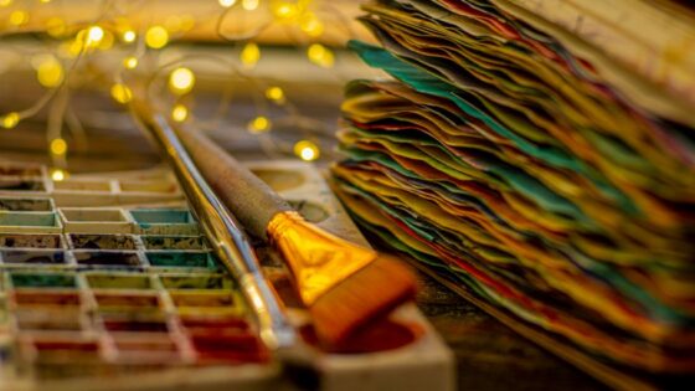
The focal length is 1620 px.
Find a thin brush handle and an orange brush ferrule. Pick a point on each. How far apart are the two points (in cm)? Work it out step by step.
Thin brush handle: at (225, 236), depth ≈ 43.9 cm
Orange brush ferrule: at (315, 255), depth ≈ 42.0 cm
Gap across the image ≈ 2.5 cm
Depth gap = 43.9 - 42.0 = 1.9 cm
Straight-line distance = √(gap across the image² + depth gap²) = √(2.5² + 1.9²) = 3.1 cm
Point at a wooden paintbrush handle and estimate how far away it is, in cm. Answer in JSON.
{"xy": [233, 183], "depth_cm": 47.3}
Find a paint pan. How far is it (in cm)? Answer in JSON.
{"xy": [60, 354], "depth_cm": 36.9}
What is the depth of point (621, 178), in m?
0.374
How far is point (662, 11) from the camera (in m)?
0.392
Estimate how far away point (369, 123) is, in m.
0.495
